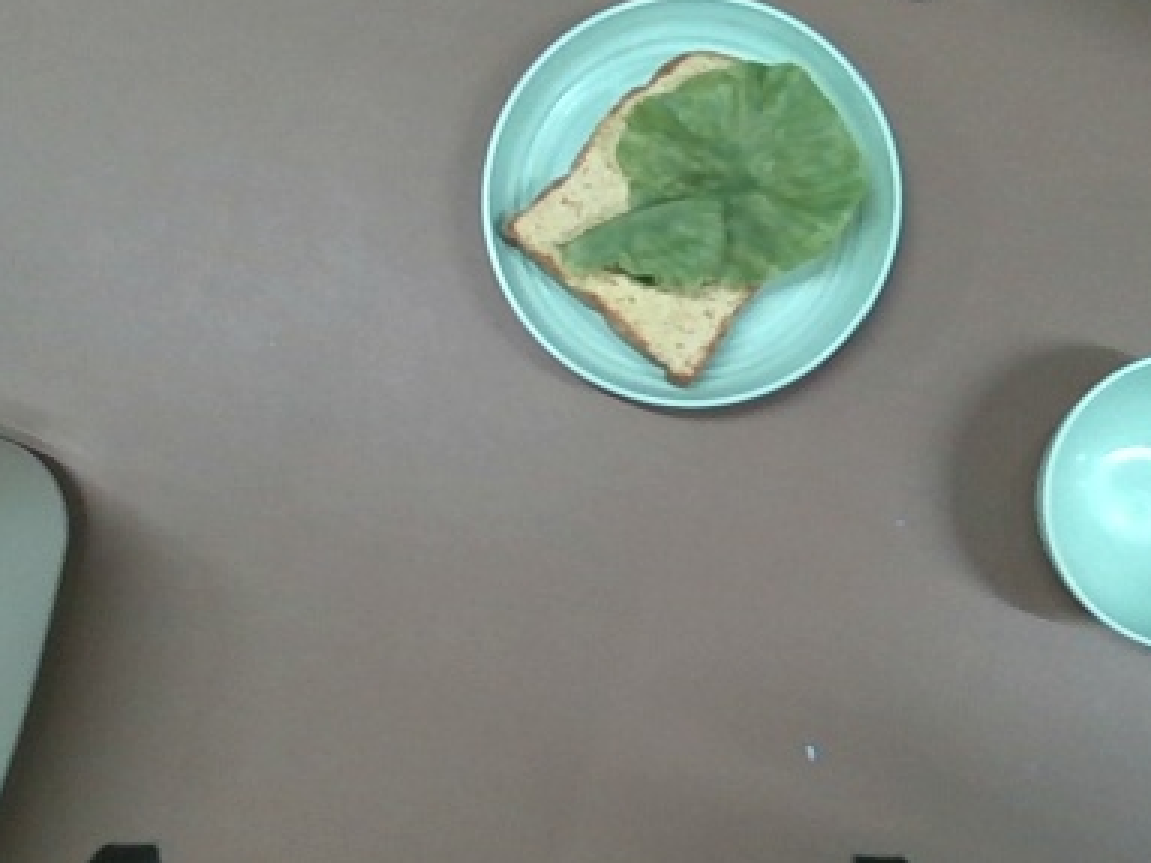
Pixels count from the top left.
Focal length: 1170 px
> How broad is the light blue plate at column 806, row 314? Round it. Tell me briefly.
Something like 20 centimetres.
